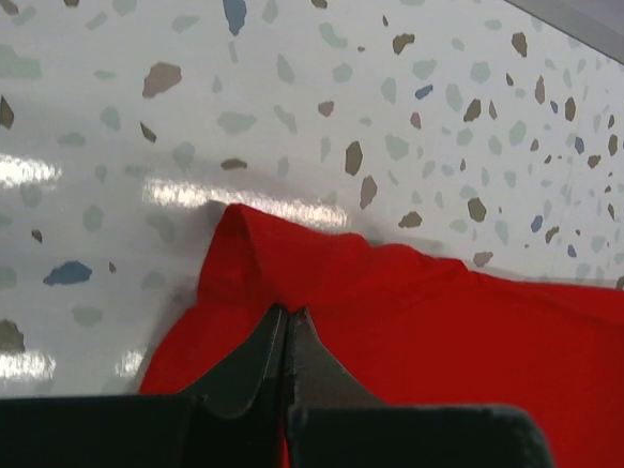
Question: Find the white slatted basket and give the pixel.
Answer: not found

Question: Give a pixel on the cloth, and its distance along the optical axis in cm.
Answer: (x=317, y=293), 23.8 cm

